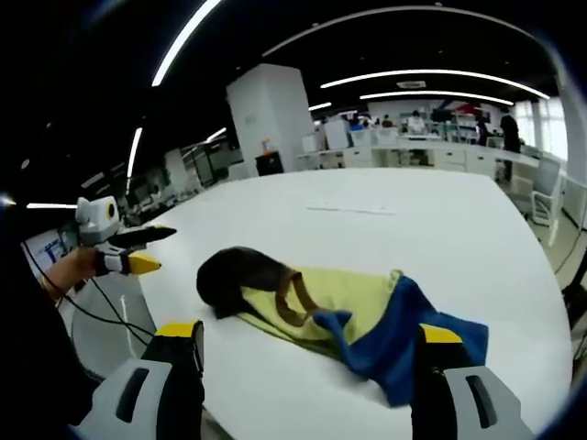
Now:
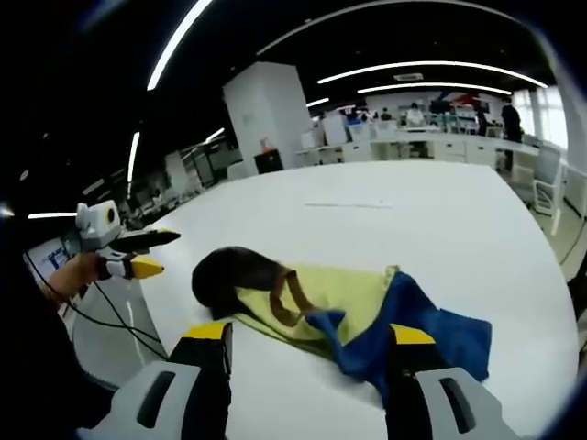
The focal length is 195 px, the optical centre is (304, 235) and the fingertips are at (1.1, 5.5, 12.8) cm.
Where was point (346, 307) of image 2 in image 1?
[351, 309]
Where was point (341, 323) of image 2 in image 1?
[347, 323]
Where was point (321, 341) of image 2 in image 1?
[328, 341]
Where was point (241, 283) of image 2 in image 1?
[247, 283]
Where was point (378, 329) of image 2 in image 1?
[383, 330]
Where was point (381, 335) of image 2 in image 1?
[386, 336]
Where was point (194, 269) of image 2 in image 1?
[199, 268]
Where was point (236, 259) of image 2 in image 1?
[242, 260]
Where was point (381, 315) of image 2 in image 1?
[385, 317]
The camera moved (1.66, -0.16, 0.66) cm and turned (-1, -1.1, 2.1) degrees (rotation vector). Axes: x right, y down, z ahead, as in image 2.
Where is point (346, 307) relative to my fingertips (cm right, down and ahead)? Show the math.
Same point in image 1: (351, 309)
Lens distortion: too large to triangulate
Depth by eye ≈ 24.9 cm
Right of the camera ≈ 5.7 cm
Down from the camera ≈ 9.8 cm
Offset = (right, down, depth) - fingertips = (5.7, 9.8, 24.9) - (1.1, 5.5, 12.8) = (4.6, 4.3, 12.1) cm
Between the fingers? no
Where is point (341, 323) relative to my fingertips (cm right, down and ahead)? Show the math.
Same point in image 1: (347, 323)
Lens distortion: small
Without the rotation = (347, 323) rotated by (1, 1.1, -2.1) degrees = (354, 318)
Shift in x = 354 - 341 = 13 px
Pixels from centre = 354 - 304 = 50 px
Depth = (focal length × move right - pixels from centre × move ahead) / shift = (195 × 1.66 - 50 × 0.66) / 13 = (323.7 - 33) / 13 = 290.7 / 13 = 22.4 cm
Right of the camera ≈ 4.7 cm
Down from the camera ≈ 10.9 cm
Offset = (right, down, depth) - fingertips = (4.7, 10.9, 22.4) - (1.1, 5.5, 12.8) = (3.6, 5.4, 9.6) cm
Between the fingers? no
